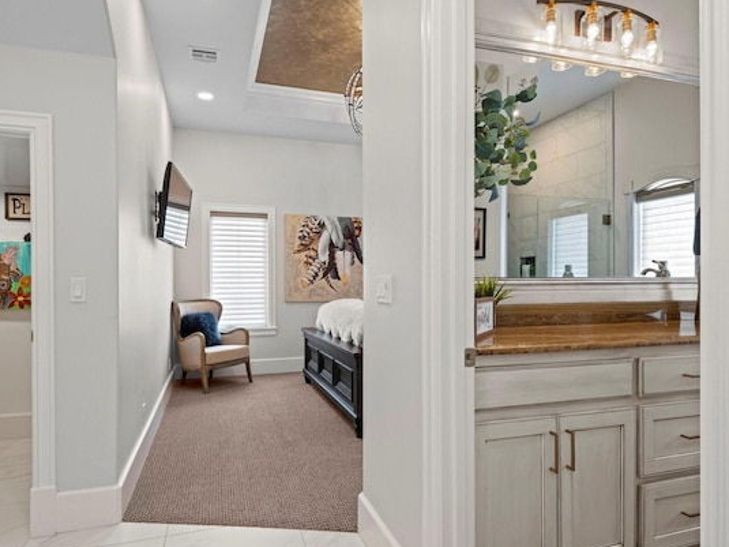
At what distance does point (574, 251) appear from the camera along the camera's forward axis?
241 centimetres

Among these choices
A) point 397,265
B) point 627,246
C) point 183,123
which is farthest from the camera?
point 183,123

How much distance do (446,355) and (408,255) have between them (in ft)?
1.28

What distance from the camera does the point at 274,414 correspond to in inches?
154

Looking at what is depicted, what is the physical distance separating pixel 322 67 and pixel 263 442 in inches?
129

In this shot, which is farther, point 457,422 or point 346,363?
point 346,363

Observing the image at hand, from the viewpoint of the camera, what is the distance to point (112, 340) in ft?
7.15

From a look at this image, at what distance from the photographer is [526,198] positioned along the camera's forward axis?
2.35 meters

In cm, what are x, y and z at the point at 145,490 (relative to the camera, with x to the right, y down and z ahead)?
(-124, 122, 247)

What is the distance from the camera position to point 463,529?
1378mm

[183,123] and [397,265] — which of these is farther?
[183,123]

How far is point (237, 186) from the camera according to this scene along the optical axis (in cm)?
544

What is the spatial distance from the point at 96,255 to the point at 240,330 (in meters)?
2.97

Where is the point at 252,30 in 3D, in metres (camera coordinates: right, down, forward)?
(-0.83, -1.79, 3.33)

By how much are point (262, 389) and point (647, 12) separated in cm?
430

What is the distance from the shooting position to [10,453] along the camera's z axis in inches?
115

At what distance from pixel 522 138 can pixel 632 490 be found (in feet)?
5.25

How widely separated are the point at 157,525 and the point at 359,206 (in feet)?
14.5

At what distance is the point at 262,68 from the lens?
415cm

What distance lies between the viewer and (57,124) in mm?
2089

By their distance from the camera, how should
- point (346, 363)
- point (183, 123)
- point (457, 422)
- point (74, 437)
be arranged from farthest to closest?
1. point (183, 123)
2. point (346, 363)
3. point (74, 437)
4. point (457, 422)

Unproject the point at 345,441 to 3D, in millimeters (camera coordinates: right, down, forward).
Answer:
(-143, 1233, 3279)

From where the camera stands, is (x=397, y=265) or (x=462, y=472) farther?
(x=397, y=265)
